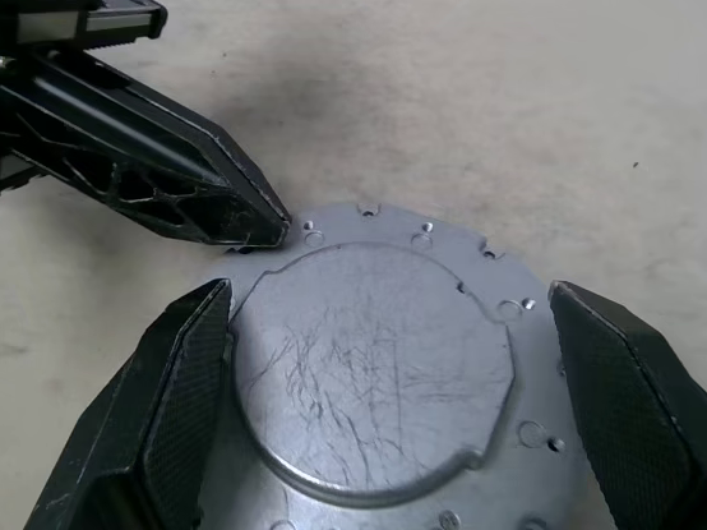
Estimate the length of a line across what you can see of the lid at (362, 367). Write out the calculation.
Real size: about 6.3 cm
Edges: (231, 367), (559, 367)
Apparent size = 559 - 231 = 328 px
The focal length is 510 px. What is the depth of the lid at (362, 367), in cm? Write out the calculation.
Depth = focal length * real size / apparent size = 510 * 6.3 / 328 = 9.8 cm
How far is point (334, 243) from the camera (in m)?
0.11
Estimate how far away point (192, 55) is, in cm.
21.3
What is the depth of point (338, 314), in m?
0.10
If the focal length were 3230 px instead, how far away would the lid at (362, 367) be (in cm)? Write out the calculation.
Depth = focal length * real size / apparent size = 3230 * 6.3 / 328 = 62.0 cm
